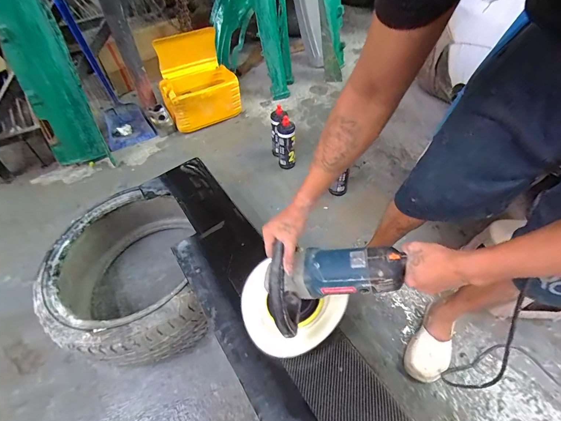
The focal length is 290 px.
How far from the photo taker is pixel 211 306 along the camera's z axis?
0.742 m

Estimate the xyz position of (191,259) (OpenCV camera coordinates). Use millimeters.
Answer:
(-261, 144, 839)

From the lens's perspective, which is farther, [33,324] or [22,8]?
[22,8]

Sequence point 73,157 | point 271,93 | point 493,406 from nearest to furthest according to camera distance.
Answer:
point 493,406 → point 73,157 → point 271,93

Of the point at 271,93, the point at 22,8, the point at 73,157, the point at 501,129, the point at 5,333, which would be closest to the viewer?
the point at 501,129

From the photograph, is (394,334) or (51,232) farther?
(51,232)

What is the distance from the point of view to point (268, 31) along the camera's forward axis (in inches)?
61.14

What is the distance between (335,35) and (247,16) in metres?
0.602

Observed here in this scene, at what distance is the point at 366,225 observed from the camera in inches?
60.41

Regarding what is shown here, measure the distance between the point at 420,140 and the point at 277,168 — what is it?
2.410 feet

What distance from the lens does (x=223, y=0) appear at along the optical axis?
5.726 feet

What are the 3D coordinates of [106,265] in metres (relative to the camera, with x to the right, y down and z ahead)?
(-0.699, 0.219, 1.136)

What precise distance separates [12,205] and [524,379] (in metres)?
2.118

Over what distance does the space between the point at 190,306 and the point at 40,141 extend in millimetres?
1779

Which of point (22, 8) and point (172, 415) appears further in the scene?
point (22, 8)

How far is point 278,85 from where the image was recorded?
1.822 meters

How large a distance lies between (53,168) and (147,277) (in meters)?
1.070

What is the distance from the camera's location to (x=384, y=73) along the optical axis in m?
0.365

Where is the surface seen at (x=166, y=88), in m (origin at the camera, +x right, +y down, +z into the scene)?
(-0.655, -0.695, 1.625)

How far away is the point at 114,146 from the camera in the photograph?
1.717 metres

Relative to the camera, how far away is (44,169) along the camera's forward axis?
5.233ft

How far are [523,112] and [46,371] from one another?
1425 mm

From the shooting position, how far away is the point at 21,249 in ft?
4.247
